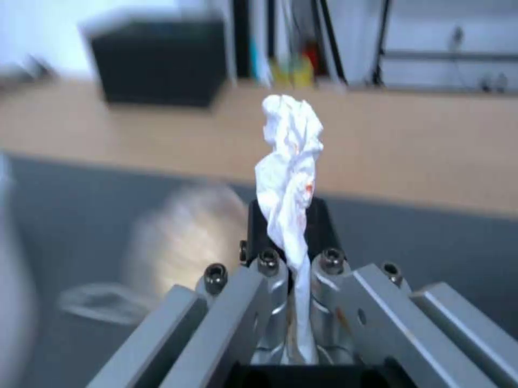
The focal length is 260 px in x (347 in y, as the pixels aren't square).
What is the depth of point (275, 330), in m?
0.10
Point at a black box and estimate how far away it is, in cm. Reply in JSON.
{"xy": [161, 61], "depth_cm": 40.3}
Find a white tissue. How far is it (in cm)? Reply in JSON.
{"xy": [297, 128], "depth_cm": 11.7}
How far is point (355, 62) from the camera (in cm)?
255.5
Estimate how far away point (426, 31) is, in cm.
236.1
